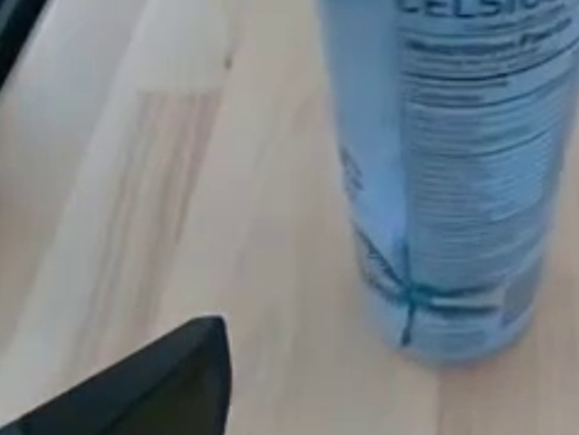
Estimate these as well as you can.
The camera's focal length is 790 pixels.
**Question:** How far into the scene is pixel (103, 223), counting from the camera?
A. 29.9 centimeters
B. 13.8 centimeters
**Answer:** A

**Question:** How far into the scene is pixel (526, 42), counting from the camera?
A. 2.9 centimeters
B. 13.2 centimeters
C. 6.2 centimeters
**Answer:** B

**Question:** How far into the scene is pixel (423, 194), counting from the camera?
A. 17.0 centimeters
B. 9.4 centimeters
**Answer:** A

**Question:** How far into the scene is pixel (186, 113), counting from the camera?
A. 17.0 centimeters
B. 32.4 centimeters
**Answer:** B

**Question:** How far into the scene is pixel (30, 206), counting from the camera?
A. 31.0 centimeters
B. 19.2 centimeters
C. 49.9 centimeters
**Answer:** A

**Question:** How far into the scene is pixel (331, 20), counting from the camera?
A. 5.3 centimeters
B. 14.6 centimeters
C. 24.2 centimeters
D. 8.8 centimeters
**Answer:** B

